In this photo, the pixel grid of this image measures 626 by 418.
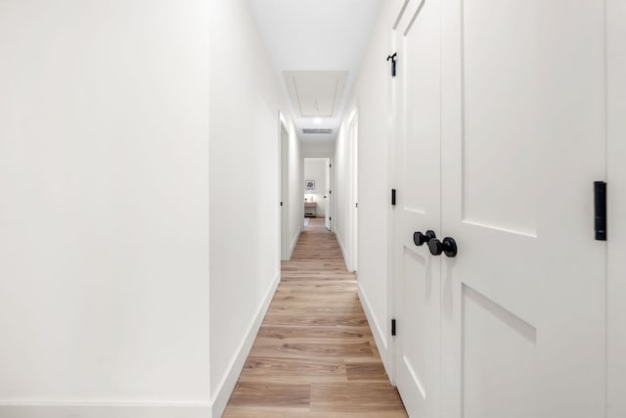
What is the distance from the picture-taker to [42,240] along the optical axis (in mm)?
1188

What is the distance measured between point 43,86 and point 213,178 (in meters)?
0.83

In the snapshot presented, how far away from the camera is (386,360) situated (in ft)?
5.10

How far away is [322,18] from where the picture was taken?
1.98 meters

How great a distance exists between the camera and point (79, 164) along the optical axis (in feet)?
3.85

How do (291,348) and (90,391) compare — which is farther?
(291,348)

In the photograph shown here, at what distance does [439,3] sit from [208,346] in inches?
64.3

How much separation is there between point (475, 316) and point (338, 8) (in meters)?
2.06

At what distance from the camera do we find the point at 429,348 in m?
1.04

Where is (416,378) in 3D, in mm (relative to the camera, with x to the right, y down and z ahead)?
(456, 748, 1175)

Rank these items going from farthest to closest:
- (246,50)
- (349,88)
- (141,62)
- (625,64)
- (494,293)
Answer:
(349,88) > (246,50) > (141,62) > (494,293) > (625,64)

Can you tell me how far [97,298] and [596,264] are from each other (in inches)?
64.2

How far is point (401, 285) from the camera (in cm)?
138

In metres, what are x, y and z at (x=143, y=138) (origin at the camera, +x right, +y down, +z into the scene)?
(-0.74, -0.31, 1.16)

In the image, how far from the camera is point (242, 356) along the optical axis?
62.6 inches

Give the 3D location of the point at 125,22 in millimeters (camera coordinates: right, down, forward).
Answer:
(-810, -808, 1149)

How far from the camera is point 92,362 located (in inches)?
46.8

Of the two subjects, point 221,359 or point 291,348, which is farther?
point 291,348

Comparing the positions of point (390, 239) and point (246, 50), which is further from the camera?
point (246, 50)

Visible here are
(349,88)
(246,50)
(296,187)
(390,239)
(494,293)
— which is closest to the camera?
(494,293)

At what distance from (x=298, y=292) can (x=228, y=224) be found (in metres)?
1.66

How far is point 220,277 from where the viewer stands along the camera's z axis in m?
1.31

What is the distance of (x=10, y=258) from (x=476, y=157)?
191cm
